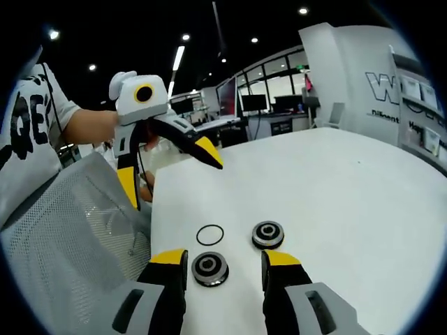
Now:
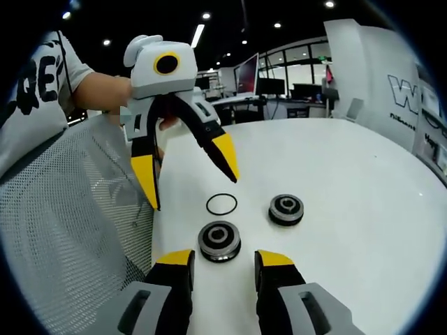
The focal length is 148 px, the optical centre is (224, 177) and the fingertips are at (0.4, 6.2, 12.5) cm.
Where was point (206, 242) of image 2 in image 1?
[198, 271]
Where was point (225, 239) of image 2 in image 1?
[214, 267]
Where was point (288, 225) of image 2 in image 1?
[271, 249]
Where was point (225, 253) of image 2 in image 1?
[216, 278]
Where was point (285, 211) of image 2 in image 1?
[266, 237]
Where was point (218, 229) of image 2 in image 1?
[208, 259]
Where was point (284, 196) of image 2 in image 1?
[265, 223]
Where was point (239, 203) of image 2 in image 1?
[225, 233]
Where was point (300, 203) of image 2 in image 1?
[280, 228]
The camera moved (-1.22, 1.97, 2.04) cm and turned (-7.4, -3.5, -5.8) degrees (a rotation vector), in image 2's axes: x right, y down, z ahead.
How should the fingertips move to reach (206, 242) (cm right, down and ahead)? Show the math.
Same point in image 1: (198, 271)
Lens distortion: too large to triangulate
Depth by eye ≈ 13.2 cm
Right of the camera ≈ -1.8 cm
Down from the camera ≈ 6.2 cm
From the fingertips = (right, down, depth) - fingertips = (-1.8, 6.2, 13.2) - (0.4, 6.2, 12.5) = (-2.2, 0.0, 0.7) cm
Would closing now pinch that exact spot? maybe
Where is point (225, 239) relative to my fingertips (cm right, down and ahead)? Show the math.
Same point in image 1: (214, 267)
Lens distortion: too large to triangulate
Depth by eye ≈ 13.2 cm
Right of the camera ≈ 0.0 cm
Down from the camera ≈ 5.8 cm
From the fingertips = (right, down, depth) - fingertips = (0.0, 5.8, 13.2) - (0.4, 6.2, 12.5) = (-0.4, -0.4, 0.7) cm
Would closing now pinch that exact spot? maybe
